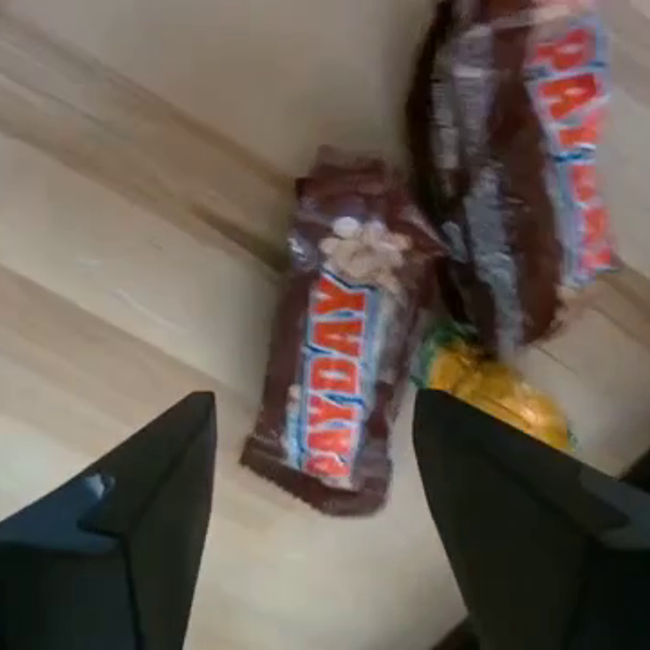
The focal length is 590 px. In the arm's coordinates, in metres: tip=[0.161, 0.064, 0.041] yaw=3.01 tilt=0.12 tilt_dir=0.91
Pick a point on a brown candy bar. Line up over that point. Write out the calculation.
Brown candy bar: pixel (363, 242)
Spot straight below the gripper: (330, 349)
Gap right in the picture ≈ 0.006 m
Gap up in the picture ≈ 0.024 m
Picture right, in the arm's axes = (cos(yaw), sin(yaw)) = (cos(3.01), sin(3.01)) = (-0.991, 0.131)
Picture up, in the arm's axes = (-sin(yaw), cos(yaw)) = (-0.131, -0.991)
Move = gap right × picture right + gap up × picture up = 0.006 × (-0.991, 0.131) + 0.024 × (-0.131, -0.991) = (-0.009, -0.023) m
New position = tip + move = (0.161, 0.064) + (-0.009, -0.023) = (0.152, 0.041) m
Distance to move = √((-0.009)² + (-0.023)²) = 0.025 m
Lined up already (within 0.02 m)? 0.025 ≥ 0.02, so no
